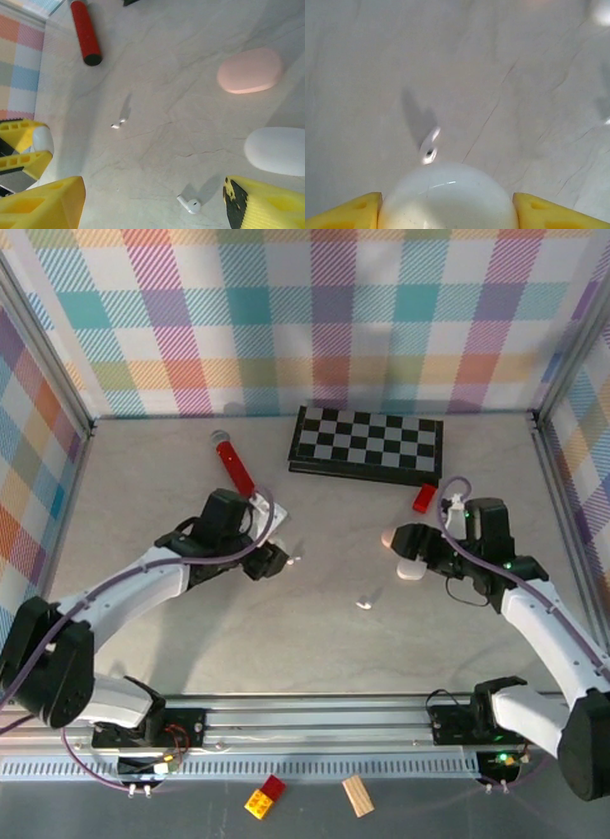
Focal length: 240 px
Operator: The glossy white oval case @ (447, 227) vs pixel (354, 45): is the first one farther from the camera? (Y/N)
Robot: N
Operator: If you stretched a string from the glossy white oval case @ (447, 227) straight to pixel (354, 45), how long would it be?
Robot: roughly 21.2 cm
Operator: Tell which is farther away: pixel (366, 36) or pixel (544, 207).
Robot: Probably pixel (366, 36).
Operator: What's the z-distance of pixel (368, 1) from the camera?
Robot: Estimated at 24.9 cm.
Operator: From the camera, how far is pixel (351, 41)?
Robot: Pixel (351, 41) sits about 23.3 cm away.
Operator: what depth is pixel (415, 59) at
Robot: 23.4 cm.
